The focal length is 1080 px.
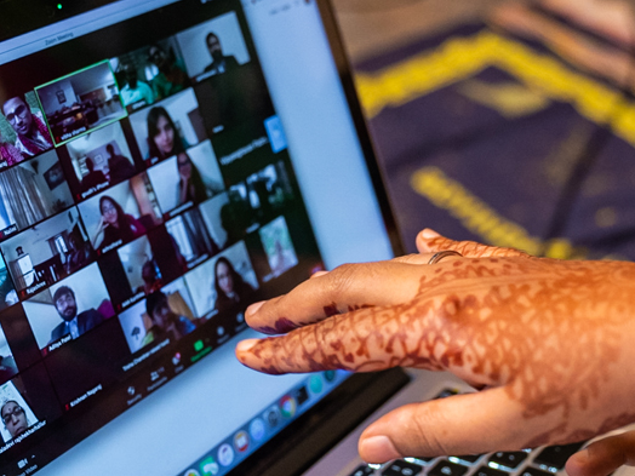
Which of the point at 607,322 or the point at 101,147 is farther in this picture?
the point at 101,147

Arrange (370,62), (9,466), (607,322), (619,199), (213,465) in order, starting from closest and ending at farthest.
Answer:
(607,322) → (9,466) → (213,465) → (619,199) → (370,62)

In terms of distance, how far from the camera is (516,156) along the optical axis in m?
1.69

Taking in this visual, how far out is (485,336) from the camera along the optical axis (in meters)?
0.40

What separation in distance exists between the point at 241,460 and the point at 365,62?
1387mm

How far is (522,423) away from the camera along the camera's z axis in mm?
399

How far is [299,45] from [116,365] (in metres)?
0.23

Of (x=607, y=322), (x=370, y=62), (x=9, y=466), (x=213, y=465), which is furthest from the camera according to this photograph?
(x=370, y=62)

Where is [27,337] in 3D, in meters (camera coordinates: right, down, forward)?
(-0.14, 0.05, 0.53)

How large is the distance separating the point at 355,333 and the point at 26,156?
207 mm

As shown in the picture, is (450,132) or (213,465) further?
(450,132)

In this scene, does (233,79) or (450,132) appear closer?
(233,79)

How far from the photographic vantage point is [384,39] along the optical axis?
2058mm

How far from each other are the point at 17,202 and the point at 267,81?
18 centimetres

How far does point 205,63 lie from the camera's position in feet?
2.02

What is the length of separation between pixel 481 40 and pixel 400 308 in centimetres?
164

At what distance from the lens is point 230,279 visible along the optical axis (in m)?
0.63

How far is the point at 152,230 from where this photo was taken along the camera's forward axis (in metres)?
0.59

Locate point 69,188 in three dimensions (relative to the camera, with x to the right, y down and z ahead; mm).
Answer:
(-126, -25, 551)

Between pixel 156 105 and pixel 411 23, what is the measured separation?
160 cm

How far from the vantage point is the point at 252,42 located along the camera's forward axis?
0.64m

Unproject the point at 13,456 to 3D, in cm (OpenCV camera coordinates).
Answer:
(-15, 11, 52)

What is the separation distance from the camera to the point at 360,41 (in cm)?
204
